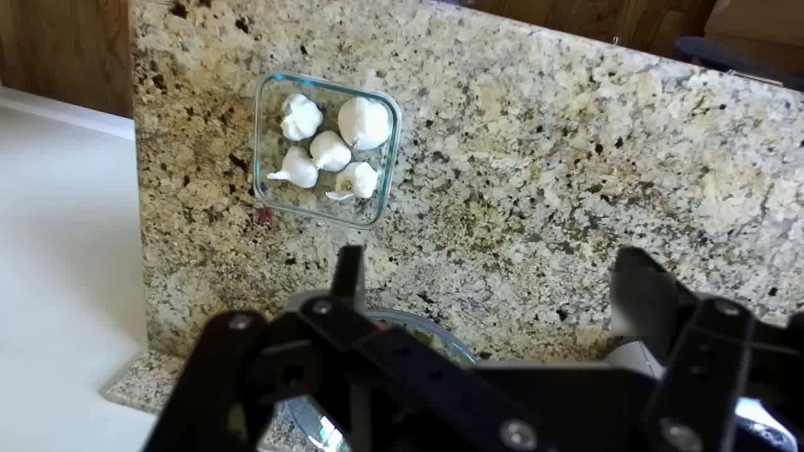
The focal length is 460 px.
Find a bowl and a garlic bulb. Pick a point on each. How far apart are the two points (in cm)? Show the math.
Bowl: at (355, 212), depth ≈ 61.7 cm
Garlic bulb: at (355, 179), depth ≈ 55.1 cm
Gap across the image ≈ 3.8 cm
Depth gap = 61.7 - 55.1 = 6.6 cm
Straight-line distance = sqrt(gap across the image^2 + depth gap^2) = sqrt(3.8^2 + 6.6^2) = 7.6 cm
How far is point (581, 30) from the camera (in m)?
1.28
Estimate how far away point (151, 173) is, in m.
0.65
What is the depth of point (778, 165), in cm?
50.1
